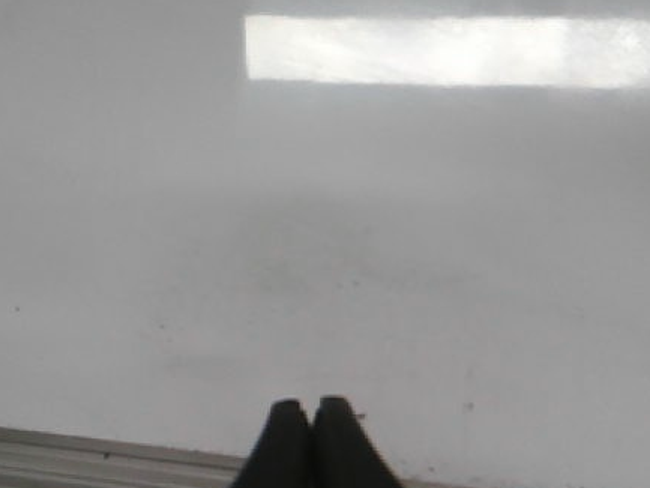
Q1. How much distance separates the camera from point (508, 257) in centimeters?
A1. Approx. 19.0 centimeters.

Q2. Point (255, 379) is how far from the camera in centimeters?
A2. Approx. 18.1 centimeters.

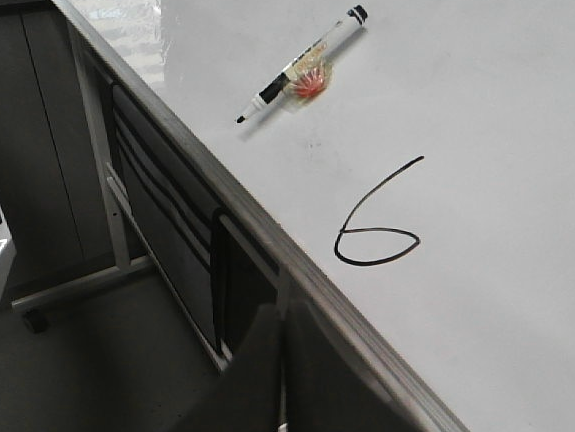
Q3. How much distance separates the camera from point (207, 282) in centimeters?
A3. Approx. 69.9 centimeters.

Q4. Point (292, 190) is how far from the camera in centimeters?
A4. Approx. 39.4 centimeters.

